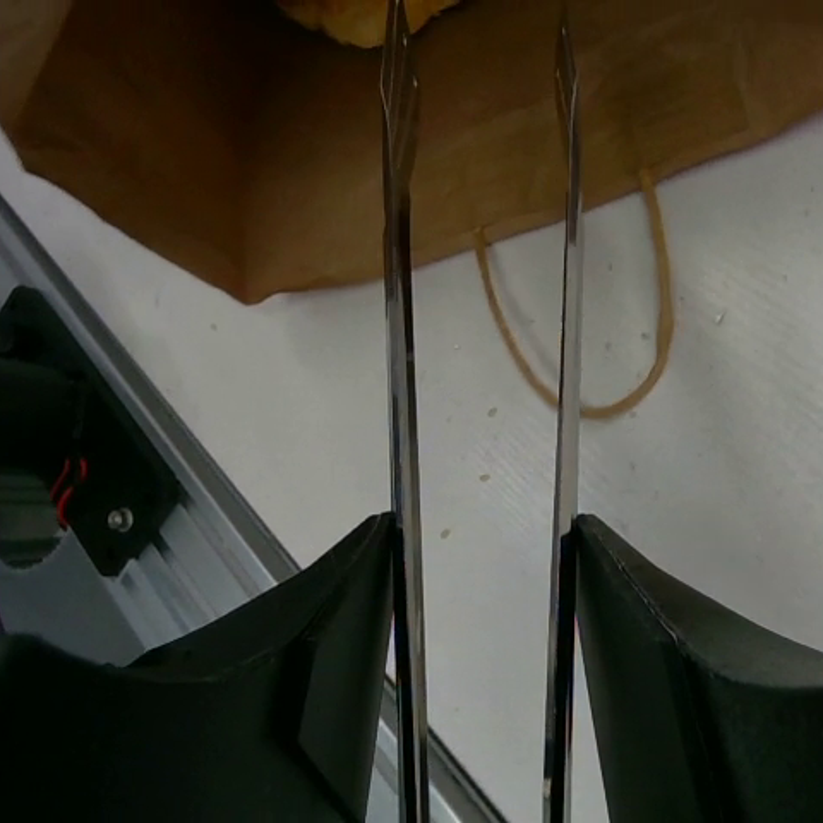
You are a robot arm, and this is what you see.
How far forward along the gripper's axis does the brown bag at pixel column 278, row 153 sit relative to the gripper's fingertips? 24.4 centimetres.
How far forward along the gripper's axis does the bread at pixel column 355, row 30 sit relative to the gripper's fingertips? 26.3 centimetres.
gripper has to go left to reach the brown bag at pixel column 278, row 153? Yes.
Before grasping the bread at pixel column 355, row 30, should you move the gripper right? No.
